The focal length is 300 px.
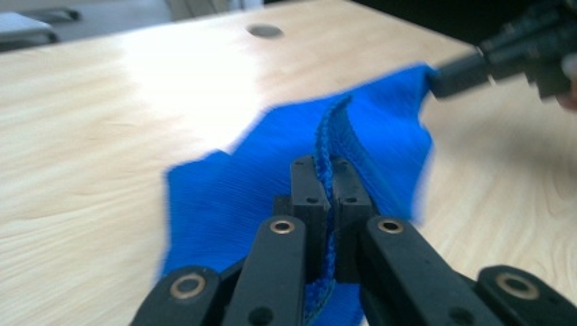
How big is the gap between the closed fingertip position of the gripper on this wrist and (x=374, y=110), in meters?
0.135

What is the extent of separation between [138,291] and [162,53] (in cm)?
27.8

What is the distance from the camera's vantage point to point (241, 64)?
339mm

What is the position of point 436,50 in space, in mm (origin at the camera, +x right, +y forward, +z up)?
(221, 435, 166)

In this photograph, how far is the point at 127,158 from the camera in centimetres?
21.5

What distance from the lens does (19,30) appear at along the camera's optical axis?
137.7 centimetres

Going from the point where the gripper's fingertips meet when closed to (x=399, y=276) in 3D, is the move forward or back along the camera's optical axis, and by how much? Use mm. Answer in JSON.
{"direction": "back", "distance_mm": 57}

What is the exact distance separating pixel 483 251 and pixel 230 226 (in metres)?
0.162

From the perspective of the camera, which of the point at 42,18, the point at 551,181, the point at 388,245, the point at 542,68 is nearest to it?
the point at 388,245

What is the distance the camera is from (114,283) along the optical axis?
0.152 m

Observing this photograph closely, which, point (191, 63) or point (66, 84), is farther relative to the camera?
point (191, 63)

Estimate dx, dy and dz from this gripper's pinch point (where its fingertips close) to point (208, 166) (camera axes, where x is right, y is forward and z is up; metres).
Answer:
(-0.063, 0.084, 0.004)

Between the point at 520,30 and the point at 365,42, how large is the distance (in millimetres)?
234

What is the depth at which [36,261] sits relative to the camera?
0.510 ft

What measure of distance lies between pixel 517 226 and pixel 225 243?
202mm

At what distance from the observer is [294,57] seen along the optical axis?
0.365 meters

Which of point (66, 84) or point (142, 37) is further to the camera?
point (142, 37)

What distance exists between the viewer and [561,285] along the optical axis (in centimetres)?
17.7

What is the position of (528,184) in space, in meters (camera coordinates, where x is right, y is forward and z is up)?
(0.199, 0.241, -0.018)

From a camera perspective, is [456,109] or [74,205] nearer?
[74,205]

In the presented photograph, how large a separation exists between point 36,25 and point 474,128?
1914mm

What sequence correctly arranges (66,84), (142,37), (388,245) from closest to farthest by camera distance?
(388,245)
(66,84)
(142,37)

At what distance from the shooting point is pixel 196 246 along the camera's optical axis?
162mm

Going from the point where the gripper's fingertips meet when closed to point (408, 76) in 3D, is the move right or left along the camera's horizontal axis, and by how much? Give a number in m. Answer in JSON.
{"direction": "right", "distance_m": 0.085}

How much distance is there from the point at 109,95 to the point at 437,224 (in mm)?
294

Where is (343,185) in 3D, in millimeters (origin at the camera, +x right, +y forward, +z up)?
(17, 89, -7)

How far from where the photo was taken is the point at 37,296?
0.143 meters
